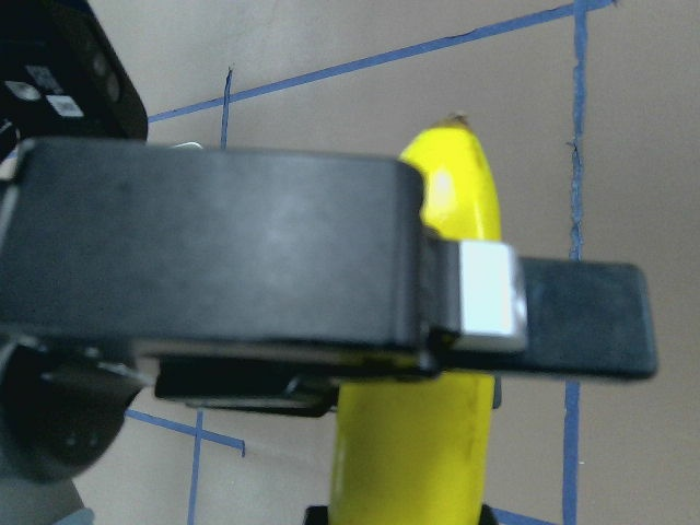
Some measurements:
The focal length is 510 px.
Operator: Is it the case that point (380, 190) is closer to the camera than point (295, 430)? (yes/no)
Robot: Yes
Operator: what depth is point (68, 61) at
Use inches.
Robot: About 4.6 in
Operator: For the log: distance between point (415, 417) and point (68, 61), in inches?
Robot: About 4.4 in
